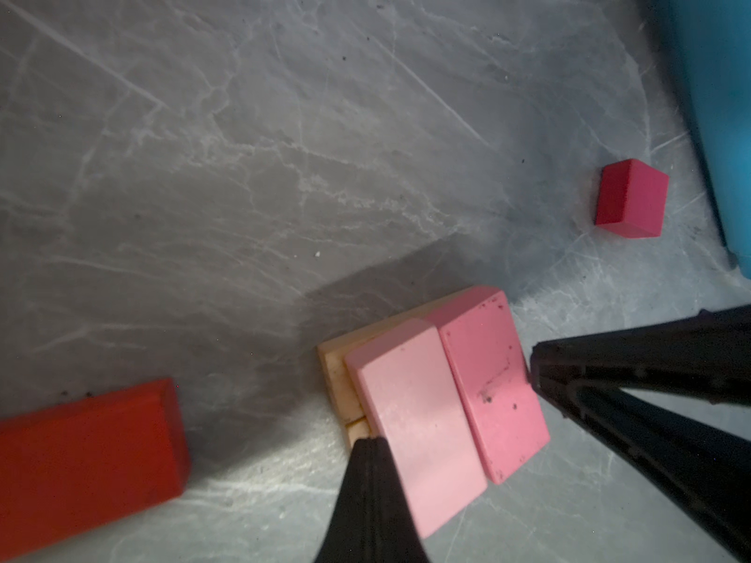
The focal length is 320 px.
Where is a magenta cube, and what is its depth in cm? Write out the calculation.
Location: (632, 200)
Opposite edges: (598, 193), (665, 203)
Size in pixels = √((665 - 598)² + (203 - 193)²) = 68 px
Actual size ≈ 3.3 cm
Depth = focal length × actual size / size in pixels = 320 × 3.3 / 68 = 15.5 cm
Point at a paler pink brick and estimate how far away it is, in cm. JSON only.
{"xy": [414, 423], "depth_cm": 10.0}
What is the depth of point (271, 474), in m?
0.11
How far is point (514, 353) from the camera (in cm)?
11.3
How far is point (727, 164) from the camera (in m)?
0.18
